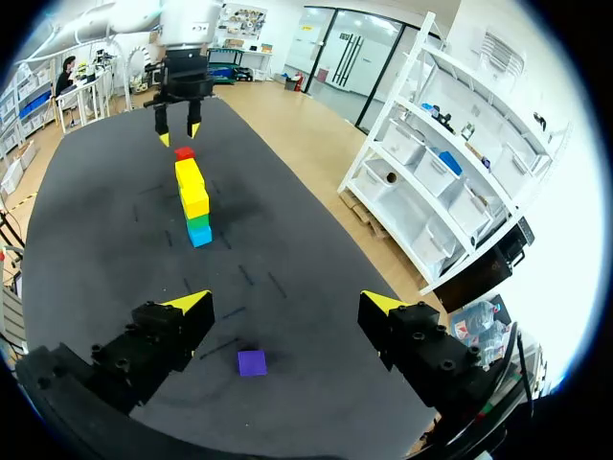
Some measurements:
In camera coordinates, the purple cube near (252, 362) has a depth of 0.6 ft.
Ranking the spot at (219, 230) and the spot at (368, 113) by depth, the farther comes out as the spot at (368, 113).
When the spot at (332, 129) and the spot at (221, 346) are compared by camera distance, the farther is the spot at (332, 129).
